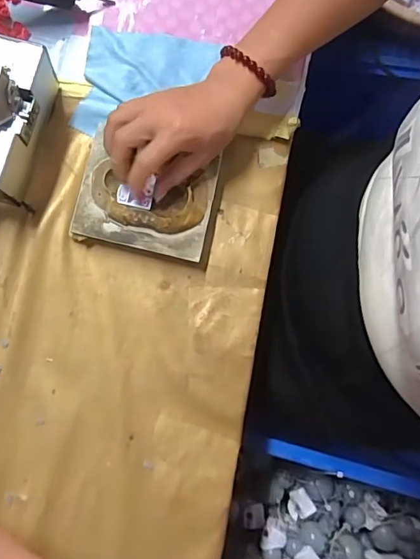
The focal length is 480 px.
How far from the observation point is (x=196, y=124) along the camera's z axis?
36.5cm

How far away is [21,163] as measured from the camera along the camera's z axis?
38.7 cm

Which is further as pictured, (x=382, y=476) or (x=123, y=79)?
(x=382, y=476)

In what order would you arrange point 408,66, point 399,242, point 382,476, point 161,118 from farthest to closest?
1. point 408,66
2. point 382,476
3. point 161,118
4. point 399,242

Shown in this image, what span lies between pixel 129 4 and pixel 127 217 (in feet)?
0.76

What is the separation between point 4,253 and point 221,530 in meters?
0.30

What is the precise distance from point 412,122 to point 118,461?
34.5 cm

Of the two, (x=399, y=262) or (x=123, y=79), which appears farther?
(x=123, y=79)

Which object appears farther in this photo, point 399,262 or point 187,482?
point 187,482

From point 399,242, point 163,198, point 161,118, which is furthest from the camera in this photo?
point 163,198

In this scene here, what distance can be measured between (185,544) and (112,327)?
183 mm

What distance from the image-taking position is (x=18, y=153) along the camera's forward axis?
382 mm

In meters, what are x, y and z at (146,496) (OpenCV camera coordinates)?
(-0.056, 0.177, 0.436)

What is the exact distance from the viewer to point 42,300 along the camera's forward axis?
420 mm

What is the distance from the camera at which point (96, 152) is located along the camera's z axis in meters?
0.41

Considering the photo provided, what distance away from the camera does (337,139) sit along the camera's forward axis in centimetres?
107.9

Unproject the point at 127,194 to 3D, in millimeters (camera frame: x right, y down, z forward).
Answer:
(-72, -74, 405)

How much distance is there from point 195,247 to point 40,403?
7.44 inches

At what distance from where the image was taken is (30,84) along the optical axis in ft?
1.21

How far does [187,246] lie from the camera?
0.42 meters

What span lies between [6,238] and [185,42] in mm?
259

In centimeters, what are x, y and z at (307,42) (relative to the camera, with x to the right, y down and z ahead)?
(8.3, -20.1, 38.9)

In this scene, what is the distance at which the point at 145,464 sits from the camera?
1.419ft
